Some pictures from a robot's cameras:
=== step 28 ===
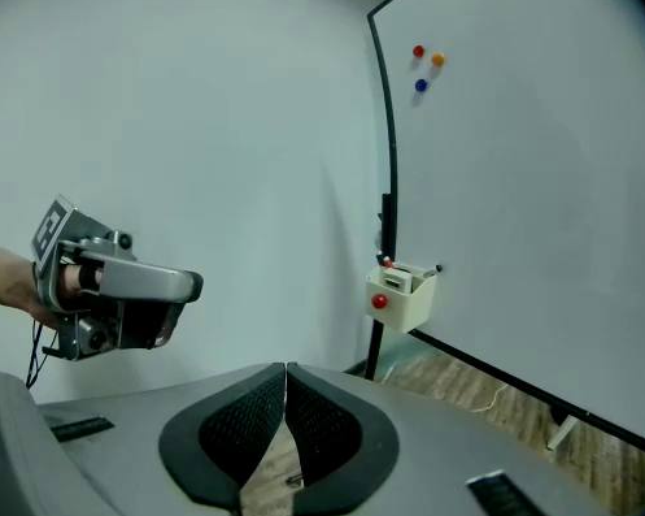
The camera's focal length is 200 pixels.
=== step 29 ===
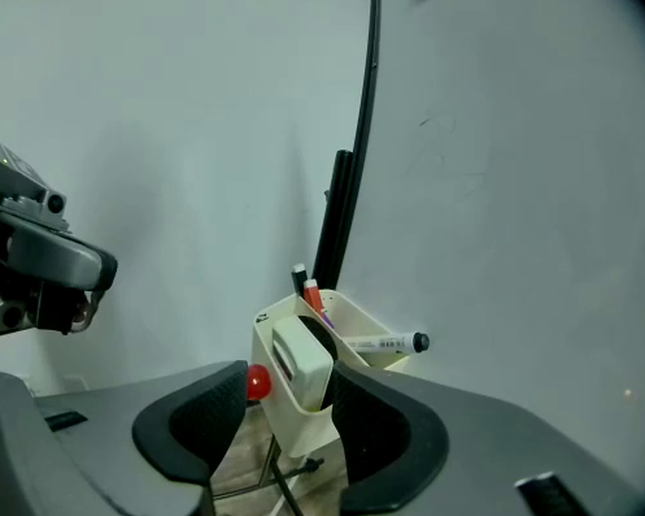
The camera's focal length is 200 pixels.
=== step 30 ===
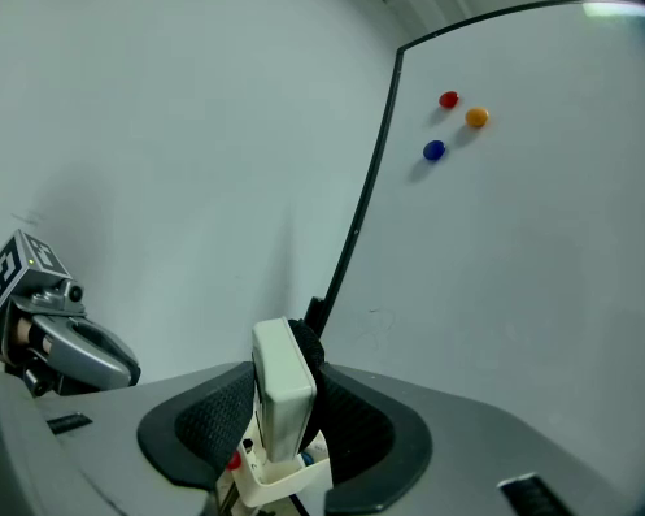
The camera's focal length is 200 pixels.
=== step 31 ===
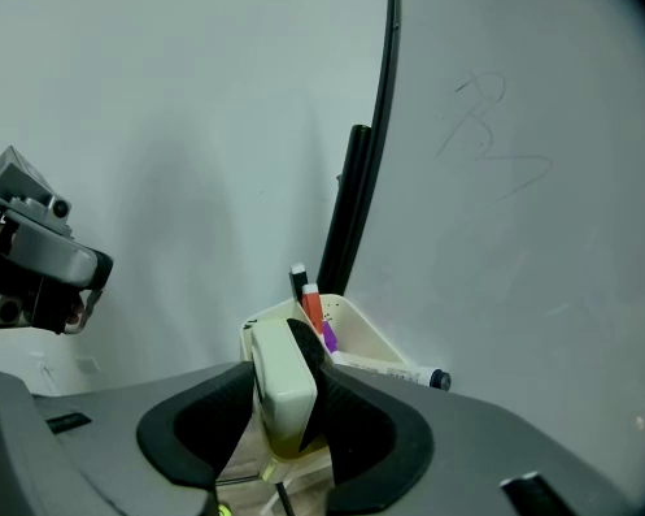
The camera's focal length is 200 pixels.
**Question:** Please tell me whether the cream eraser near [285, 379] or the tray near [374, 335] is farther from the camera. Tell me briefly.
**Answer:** The tray, I'd say.

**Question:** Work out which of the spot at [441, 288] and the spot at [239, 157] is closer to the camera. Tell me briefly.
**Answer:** Closer: the spot at [441, 288]

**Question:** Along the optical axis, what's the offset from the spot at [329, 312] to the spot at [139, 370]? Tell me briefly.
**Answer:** Looks like 31.9 centimeters.

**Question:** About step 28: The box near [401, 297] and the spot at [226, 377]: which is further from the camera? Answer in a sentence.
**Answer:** That would be the box near [401, 297].

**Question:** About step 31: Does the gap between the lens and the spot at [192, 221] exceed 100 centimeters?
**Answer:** nope

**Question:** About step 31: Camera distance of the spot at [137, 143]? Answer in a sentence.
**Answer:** I'd estimate 32.2 centimeters.

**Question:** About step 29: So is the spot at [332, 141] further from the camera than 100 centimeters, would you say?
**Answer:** nope

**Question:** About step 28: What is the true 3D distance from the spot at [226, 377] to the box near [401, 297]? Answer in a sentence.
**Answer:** It's about 32.5 centimeters.

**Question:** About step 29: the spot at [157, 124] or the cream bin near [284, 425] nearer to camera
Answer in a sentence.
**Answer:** The cream bin near [284, 425] is the nearer one.

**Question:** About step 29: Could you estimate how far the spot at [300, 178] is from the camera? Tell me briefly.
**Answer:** Approximately 66.3 centimeters.

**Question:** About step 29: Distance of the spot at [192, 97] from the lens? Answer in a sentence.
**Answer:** The depth is 37.4 centimeters.

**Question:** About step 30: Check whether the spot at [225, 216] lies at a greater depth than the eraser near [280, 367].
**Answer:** yep

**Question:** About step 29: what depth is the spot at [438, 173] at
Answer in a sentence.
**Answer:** Its depth is about 13.9 centimeters.

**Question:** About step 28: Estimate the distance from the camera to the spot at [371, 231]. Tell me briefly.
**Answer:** Roughly 110.7 centimeters.

